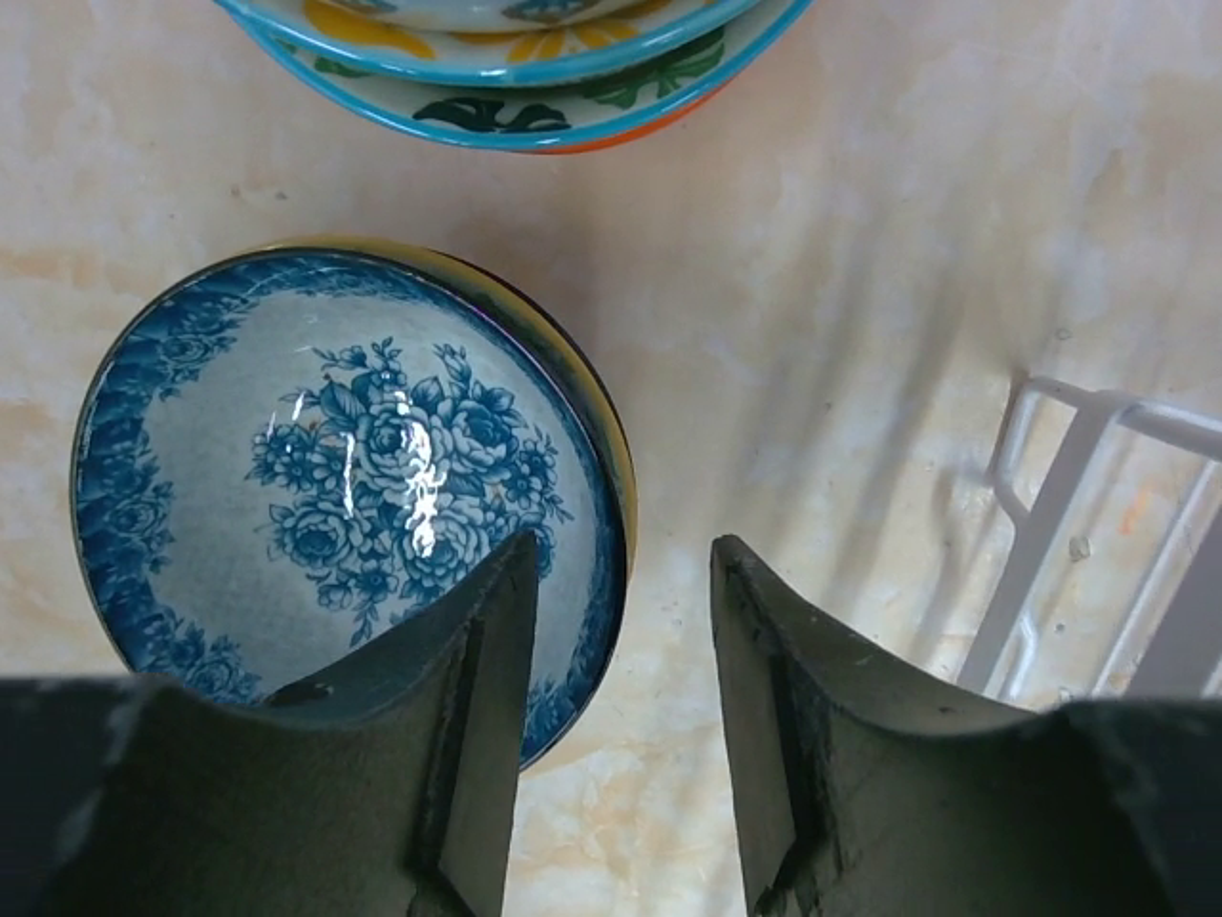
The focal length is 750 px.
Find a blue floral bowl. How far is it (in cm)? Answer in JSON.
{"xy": [316, 434], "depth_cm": 18.9}
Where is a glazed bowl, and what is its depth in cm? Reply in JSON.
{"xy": [613, 109], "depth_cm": 11.7}
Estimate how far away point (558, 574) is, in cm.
17.8
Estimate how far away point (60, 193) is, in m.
0.227
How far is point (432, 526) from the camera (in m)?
0.196
